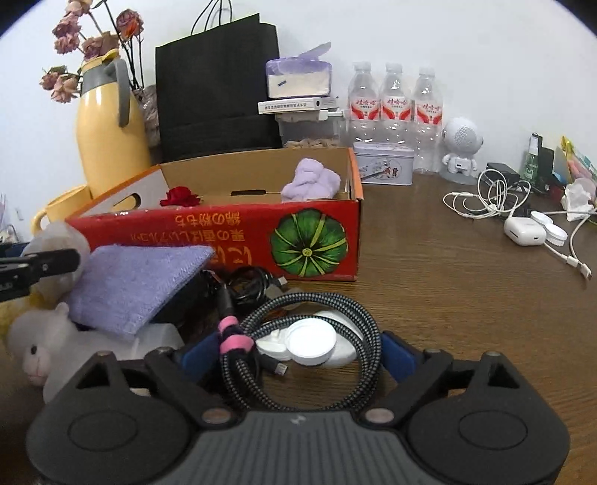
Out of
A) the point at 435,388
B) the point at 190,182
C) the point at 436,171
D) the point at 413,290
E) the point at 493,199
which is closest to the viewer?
the point at 435,388

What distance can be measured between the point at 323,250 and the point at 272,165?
0.770 ft

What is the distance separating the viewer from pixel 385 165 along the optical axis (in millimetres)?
416

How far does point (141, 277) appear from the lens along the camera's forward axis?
0.167 m

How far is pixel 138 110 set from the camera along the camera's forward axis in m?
0.373

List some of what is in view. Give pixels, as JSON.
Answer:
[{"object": "braided cable coil", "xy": [300, 297]}]

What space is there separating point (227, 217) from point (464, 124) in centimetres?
47.1

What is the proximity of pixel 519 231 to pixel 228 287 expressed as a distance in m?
0.320

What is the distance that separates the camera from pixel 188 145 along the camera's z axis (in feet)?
1.581

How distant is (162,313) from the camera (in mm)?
149

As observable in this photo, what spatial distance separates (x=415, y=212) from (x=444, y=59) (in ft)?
1.197

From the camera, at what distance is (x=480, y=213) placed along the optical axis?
32.2cm

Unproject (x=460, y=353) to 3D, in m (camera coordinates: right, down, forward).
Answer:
(0.106, 0.056, 0.154)

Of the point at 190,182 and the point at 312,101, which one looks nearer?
the point at 312,101

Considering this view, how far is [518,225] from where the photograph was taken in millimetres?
256

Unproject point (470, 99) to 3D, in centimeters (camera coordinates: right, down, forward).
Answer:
(34.6, -34.0, 40.6)

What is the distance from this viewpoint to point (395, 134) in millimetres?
454

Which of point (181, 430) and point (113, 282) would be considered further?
point (113, 282)
